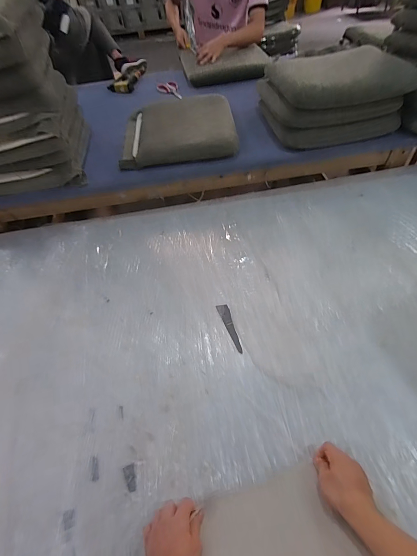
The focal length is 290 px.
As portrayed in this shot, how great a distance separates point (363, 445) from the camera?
0.635 meters

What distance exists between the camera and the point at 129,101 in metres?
1.429

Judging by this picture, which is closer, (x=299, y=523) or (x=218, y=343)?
(x=299, y=523)

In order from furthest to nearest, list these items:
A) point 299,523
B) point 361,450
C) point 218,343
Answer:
point 218,343, point 361,450, point 299,523

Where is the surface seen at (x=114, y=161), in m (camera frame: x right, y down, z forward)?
(-0.364, -0.452, 1.129)

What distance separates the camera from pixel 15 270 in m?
0.996

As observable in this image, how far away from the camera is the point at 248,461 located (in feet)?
2.062

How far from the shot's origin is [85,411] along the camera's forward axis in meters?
0.707

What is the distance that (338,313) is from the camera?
826mm

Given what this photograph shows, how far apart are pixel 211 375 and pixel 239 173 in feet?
2.550

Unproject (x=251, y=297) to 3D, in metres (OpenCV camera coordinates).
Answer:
(0.127, 0.057, 0.869)

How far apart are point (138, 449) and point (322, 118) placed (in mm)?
1147

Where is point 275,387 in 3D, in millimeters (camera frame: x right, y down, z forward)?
(161, 265, 709)

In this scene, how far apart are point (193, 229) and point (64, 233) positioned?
487mm

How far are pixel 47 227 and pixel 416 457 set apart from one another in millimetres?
1328

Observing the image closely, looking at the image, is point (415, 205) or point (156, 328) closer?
point (156, 328)

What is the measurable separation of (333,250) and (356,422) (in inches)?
20.47

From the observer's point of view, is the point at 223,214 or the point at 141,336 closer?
the point at 141,336

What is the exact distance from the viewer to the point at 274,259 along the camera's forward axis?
0.946 metres

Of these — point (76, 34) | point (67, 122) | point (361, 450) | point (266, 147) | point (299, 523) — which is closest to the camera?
point (299, 523)

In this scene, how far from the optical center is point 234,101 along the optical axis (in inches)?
55.54

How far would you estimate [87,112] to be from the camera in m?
1.369

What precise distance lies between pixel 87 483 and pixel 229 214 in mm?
886
